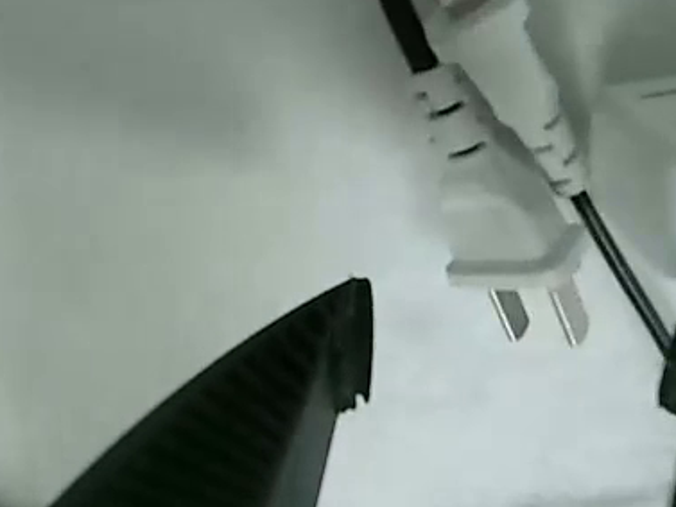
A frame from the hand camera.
In terms of depth, which comes first from the camera: the two-prong plug at pixel 499,215 or the point at 660,463?
a. the two-prong plug at pixel 499,215
b. the point at 660,463
a
What's the as-the-crow-flies distance from the two-prong plug at pixel 499,215 to the point at 660,463?
a. 9.7 in
b. 2.9 in
c. 5.3 in
b
If you measured from the camera, would the point at 321,274 or the point at 504,147 be closer?
a. the point at 321,274
b. the point at 504,147
b
camera to the point at 262,146 distance pls
a. 16.2 in
b. 5.6 in
c. 9.6 in
b
what depth is the point at 346,194 at
a. 3.9 in
b. 5.8 in
b
